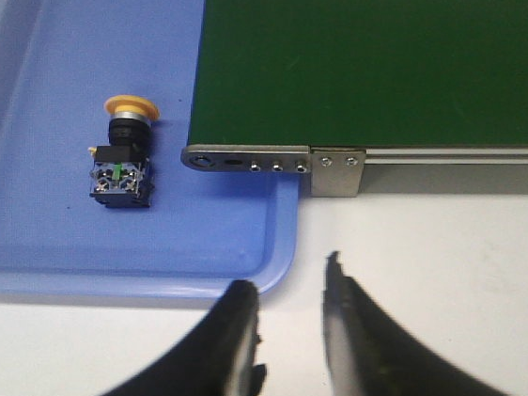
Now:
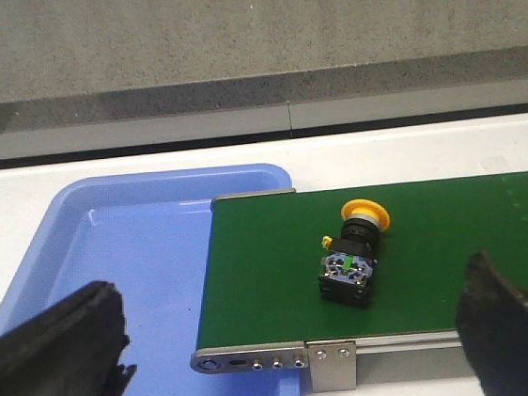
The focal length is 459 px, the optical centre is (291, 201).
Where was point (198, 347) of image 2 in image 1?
[190, 142]
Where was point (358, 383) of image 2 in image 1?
[359, 191]
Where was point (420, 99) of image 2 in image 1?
out of view
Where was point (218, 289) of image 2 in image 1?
[212, 79]
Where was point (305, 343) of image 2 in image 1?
[310, 148]
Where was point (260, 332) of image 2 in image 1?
[260, 132]
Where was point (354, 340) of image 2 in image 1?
[364, 150]
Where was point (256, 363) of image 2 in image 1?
[253, 164]
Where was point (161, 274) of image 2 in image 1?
[146, 56]
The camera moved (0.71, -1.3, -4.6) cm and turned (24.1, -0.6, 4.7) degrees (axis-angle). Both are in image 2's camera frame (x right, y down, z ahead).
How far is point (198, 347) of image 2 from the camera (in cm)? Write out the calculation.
Match in image 1: (190, 142)
Lens distortion: small
Corrected for the turn = (190, 142) rotated by (-24.1, 0.6, -4.7) degrees = (195, 348)
Disparity in x = 195 - 198 = -3 px, too small to triangulate
Depth ~ 32.1 cm
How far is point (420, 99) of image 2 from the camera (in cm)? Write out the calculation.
Match in image 1: out of view, so can't triangulate
Depth ~ 56.1 cm
